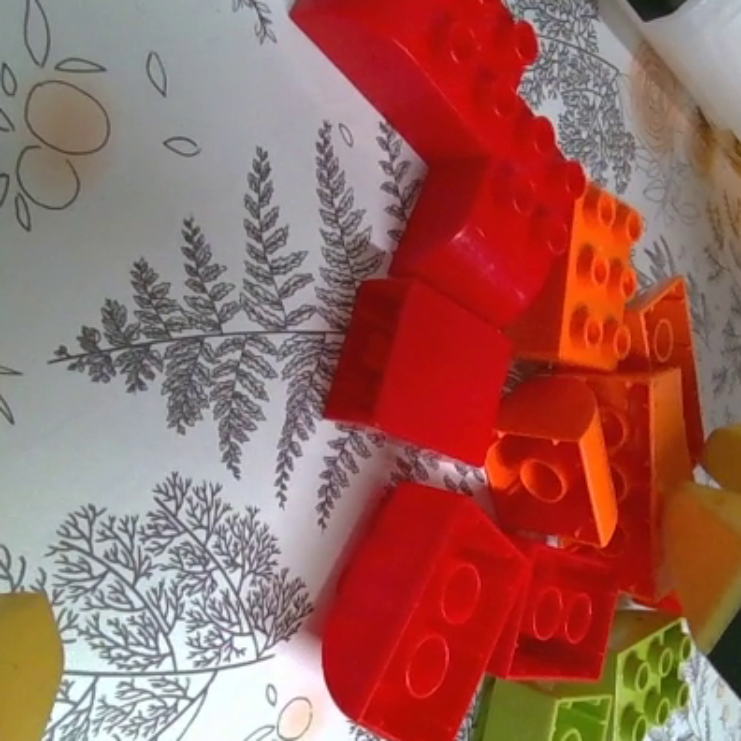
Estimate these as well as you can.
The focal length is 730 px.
Before I do anything, I need to know how wide the red lego at (433, 579) is. Report lengths in meters. Reply in plain English. -> Just about 0.037 m.
Given the red lego at (433, 579) and the orange lego at (571, 324), return the one closer to the camera. Reply in plain English. -> The red lego is nearer.
Estimate the true distance between the orange lego at (571, 324) and the red lego at (433, 579). Report lengths in meters. Reply in plain English. -> That's roughly 0.074 m.
